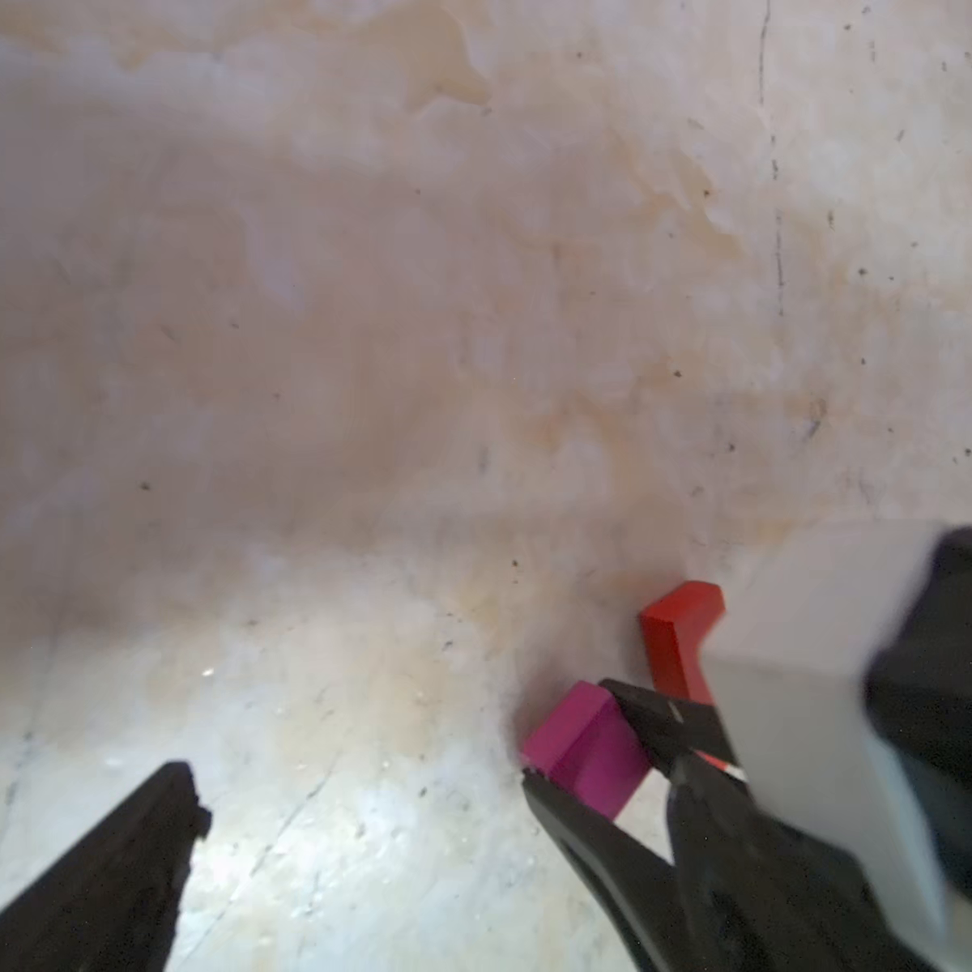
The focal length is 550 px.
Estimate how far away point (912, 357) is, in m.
0.282
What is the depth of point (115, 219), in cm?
12.3
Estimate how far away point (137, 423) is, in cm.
12.5
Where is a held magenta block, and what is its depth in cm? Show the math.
Pixel: (577, 743)
Edges: (549, 714), (642, 780)
Span in the image = √((642 − 549)² + (780 − 714)²) = 114 px
Physical span ≈ 3.5 cm
Distance from the camera = focal length × physical span ÷ span in the image = 550 × 3.5 ÷ 114 = 16.9 cm
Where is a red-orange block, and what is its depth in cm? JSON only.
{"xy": [682, 630], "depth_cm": 18.8}
